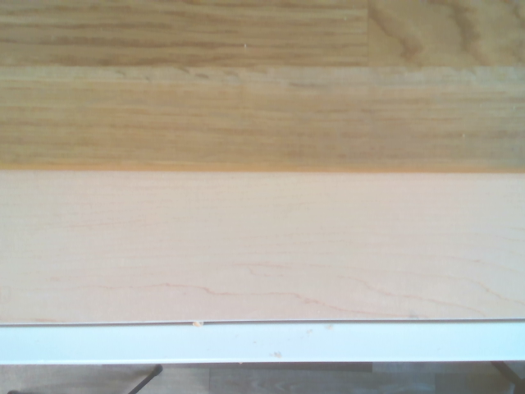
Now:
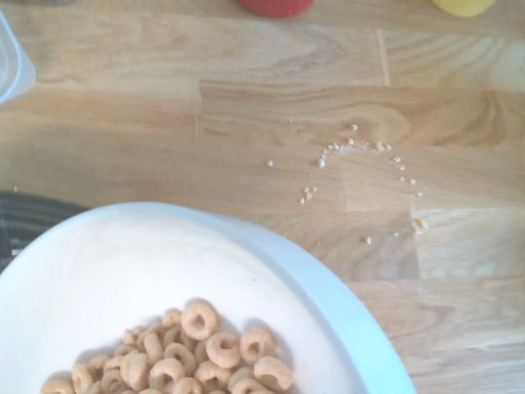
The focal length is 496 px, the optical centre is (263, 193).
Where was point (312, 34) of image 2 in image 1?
out of view
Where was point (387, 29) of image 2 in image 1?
out of view
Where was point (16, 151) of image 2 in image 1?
out of view
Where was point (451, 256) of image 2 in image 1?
out of view
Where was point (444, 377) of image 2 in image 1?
out of view
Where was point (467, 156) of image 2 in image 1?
out of view
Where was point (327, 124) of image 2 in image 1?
out of view
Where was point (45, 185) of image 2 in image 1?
out of view
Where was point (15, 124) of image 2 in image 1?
out of view
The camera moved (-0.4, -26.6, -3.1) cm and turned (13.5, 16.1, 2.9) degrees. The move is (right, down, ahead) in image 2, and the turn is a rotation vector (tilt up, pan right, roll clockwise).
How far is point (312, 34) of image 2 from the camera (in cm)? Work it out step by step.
In image 1: out of view, so can't triangulate
Depth ≈ 38.5 cm
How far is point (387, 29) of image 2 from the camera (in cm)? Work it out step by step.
In image 1: out of view, so can't triangulate
Depth ≈ 40.3 cm
